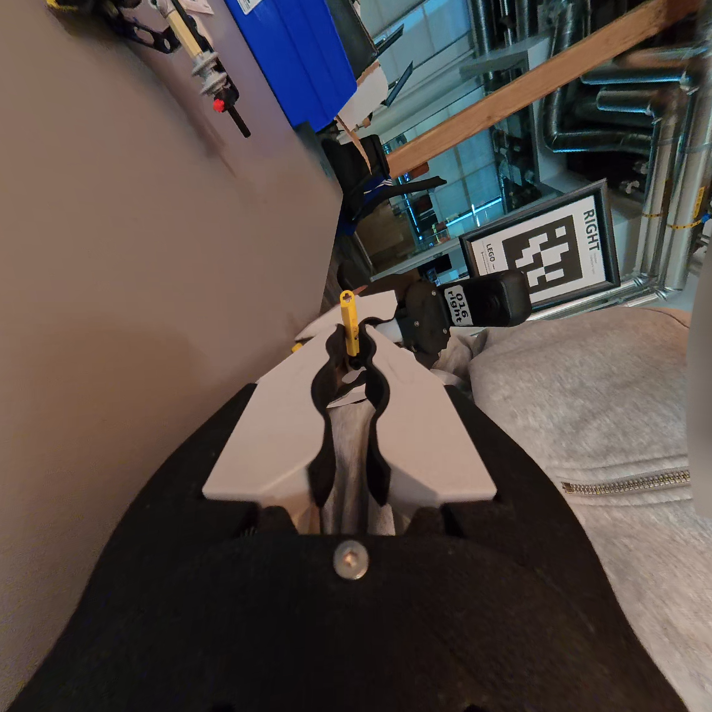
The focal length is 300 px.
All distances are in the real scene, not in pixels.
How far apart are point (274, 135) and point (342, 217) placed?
6.844 ft

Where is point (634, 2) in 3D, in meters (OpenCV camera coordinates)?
(2.266, -2.878, 2.432)

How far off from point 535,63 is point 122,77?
15.034ft

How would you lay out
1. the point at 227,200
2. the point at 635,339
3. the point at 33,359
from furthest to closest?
the point at 635,339
the point at 227,200
the point at 33,359

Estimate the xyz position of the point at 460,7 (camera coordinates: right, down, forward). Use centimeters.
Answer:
(167.3, -556.9, 477.0)

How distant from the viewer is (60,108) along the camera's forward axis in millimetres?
118

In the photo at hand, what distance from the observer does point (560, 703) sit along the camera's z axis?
0.037 m

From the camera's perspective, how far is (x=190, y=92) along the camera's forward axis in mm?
211

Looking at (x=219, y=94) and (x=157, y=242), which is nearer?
(x=157, y=242)

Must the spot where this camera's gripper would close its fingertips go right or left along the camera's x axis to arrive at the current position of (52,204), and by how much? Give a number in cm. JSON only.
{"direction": "left", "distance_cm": 10.5}

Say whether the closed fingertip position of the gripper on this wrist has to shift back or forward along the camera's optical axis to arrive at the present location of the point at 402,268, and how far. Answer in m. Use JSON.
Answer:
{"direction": "forward", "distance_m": 3.771}

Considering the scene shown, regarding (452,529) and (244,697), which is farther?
(452,529)

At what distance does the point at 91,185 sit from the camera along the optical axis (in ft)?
0.392

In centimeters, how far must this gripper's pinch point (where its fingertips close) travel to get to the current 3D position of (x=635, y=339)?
28.5

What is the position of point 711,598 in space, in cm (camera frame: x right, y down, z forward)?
(19.2, 13.1, 16.1)

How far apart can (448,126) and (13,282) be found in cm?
299.0

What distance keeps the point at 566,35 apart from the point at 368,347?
4345mm

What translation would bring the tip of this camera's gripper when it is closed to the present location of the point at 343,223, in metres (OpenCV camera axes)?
(-0.096, -1.044, 2.232)

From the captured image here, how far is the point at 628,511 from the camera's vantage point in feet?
0.636

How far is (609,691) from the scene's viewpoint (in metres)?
0.038

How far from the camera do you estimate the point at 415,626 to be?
0.043 m

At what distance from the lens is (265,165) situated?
28.9cm

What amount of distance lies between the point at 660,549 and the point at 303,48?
1.886 ft

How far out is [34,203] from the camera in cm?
9.9

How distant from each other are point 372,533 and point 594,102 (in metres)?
4.122

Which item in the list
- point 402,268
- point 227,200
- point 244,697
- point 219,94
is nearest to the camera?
point 244,697

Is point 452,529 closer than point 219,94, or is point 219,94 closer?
point 452,529
